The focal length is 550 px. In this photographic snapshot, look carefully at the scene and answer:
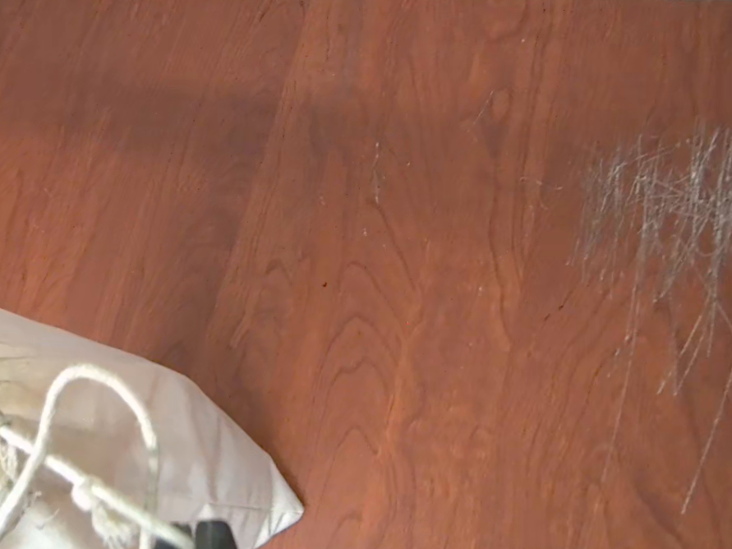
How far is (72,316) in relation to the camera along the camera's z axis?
1.442 ft

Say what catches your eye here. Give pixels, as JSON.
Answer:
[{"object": "cord", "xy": [102, 381]}]

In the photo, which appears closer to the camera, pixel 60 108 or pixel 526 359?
pixel 526 359

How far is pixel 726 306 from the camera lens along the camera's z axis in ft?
1.419

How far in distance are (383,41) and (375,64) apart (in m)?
0.025

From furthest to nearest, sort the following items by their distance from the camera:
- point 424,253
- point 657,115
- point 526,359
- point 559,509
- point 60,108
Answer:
point 60,108
point 657,115
point 424,253
point 526,359
point 559,509

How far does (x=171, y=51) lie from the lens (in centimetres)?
53.6

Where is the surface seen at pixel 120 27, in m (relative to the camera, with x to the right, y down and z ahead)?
(-0.266, -0.255, 0.551)

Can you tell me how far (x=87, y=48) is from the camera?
1.788 feet

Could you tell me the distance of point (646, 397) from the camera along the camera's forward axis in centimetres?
41.4

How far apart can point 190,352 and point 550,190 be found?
0.294 m

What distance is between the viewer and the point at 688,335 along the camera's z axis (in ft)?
1.400

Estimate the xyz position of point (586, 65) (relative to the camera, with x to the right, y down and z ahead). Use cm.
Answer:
(16.3, -15.6, 50.0)

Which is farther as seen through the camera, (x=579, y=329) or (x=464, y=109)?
(x=464, y=109)

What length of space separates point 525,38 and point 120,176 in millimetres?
371

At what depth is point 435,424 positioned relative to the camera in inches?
16.12

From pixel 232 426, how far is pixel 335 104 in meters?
0.287

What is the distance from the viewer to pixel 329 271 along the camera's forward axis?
44.9 centimetres
